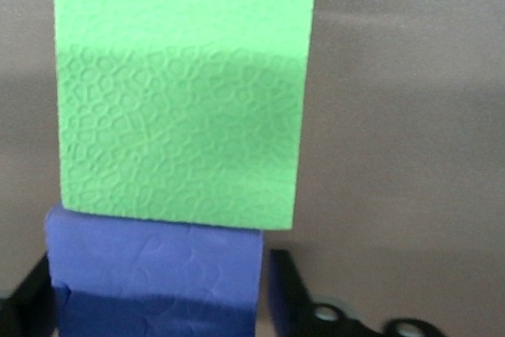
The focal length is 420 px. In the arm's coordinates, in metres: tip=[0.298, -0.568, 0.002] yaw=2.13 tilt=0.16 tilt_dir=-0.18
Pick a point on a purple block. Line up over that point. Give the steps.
Purple block: at (155, 288)
Where the gripper would land: (169, 276)
Gap right in the image ≈ 0.005 m (as if seen from straight overhead; perspective puts the point's pixel left of the landing spot)
Gap up in the image ≈ 0.027 m (as if seen from straight overhead; perspective puts the point's pixel below the landing spot)
Image right, in the arm's axes = (cos(yaw), sin(yaw)) = (cos(2.13), sin(2.13)) = (-0.531, 0.848)
Image up, in the arm's axes = (-sin(yaw), cos(yaw)) = (-0.848, -0.531)
Move = gap right × image right + gap up × image up = 0.005 × (-0.531, 0.848) + 0.027 × (-0.848, -0.531) = (-0.026, -0.010) m
Goal = tip + move = (0.298, -0.568) + (-0.026, -0.010) = (0.272, -0.578) m
Length of the move = √((-0.026)² + (-0.010)²) = 0.028 m
Lined up already (within 0.02 m)? 0.028 ≥ 0.02, so no
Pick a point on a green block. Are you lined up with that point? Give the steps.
Green block: at (183, 98)
Where the gripper would land: (169, 276)
Gap right in the image ≈ 0.015 m
Gap up in the image ≈ 0.078 m
Image right, in the arm's axes = (cos(yaw), sin(yaw)) = (cos(2.13), sin(2.13)) = (-0.531, 0.848)
Image up, in the arm's axes = (-sin(yaw), cos(yaw)) = (-0.848, -0.531)
Move = gap right × image right + gap up × image up = 0.015 × (-0.531, 0.848) + 0.078 × (-0.848, -0.531) = (-0.074, -0.029) m
Goal = tip + move = (0.298, -0.568) + (-0.074, -0.029) = (0.224, -0.597) m
Length of the move = √((-0.074)² + (-0.029)²) = 0.079 m
Lined up (within 0.02 m)? 0.079 ≥ 0.02, so no
